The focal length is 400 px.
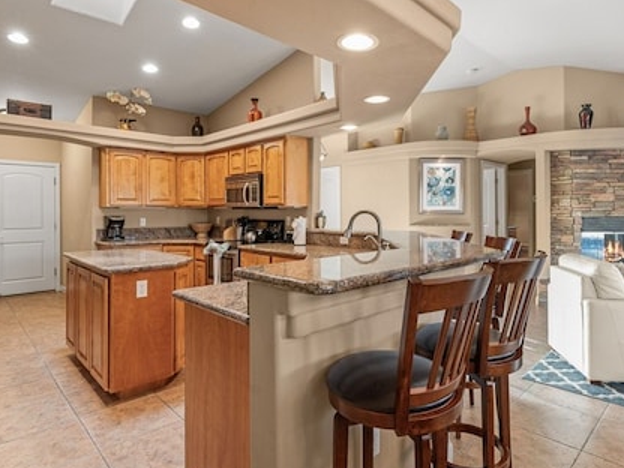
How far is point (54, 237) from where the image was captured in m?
7.07

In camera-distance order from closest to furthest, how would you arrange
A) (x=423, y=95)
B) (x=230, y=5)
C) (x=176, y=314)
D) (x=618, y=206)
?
(x=230, y=5) < (x=176, y=314) < (x=618, y=206) < (x=423, y=95)

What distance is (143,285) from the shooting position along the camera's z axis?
3015 mm

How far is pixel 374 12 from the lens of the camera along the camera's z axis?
166 centimetres

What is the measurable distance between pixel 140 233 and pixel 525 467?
5.67 meters

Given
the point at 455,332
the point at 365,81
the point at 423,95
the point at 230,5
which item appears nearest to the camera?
the point at 455,332

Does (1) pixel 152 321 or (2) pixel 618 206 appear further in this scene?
(2) pixel 618 206

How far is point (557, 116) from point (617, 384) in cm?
407

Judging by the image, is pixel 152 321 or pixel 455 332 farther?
pixel 152 321

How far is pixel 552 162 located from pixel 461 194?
4.48 ft

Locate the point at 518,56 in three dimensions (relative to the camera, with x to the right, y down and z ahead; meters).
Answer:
(2.84, -2.44, 5.34)

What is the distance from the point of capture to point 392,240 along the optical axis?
113 inches

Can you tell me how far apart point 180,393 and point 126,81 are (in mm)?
4319

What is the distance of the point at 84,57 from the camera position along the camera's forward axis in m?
4.92

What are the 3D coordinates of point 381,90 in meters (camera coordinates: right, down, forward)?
(0.52, -1.05, 2.90)

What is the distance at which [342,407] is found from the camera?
130 centimetres

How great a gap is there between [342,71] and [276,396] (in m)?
1.98

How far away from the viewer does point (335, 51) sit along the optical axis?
6.96ft

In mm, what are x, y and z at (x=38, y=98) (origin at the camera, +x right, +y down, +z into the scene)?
(-3890, -1948, 5902)

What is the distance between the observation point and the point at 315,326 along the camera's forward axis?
4.51 feet

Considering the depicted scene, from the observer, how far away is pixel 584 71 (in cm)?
557

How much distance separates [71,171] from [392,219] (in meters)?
5.35
